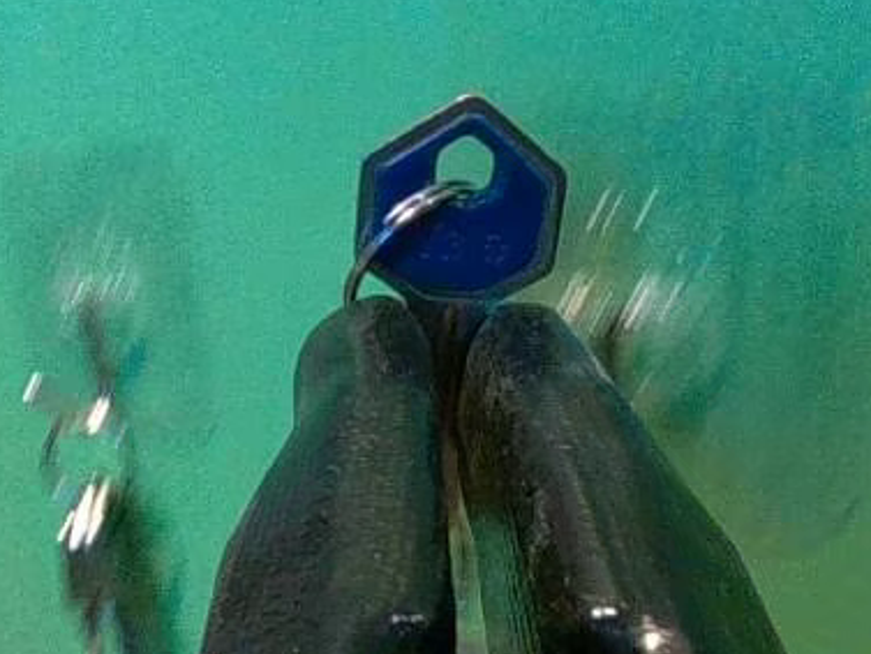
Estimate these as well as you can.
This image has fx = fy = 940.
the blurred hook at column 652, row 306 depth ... 11.7 centimeters
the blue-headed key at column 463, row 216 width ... 2.2 centimeters
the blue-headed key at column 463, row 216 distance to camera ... 9.7 centimeters
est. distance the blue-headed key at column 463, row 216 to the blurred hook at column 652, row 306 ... 3.4 centimeters
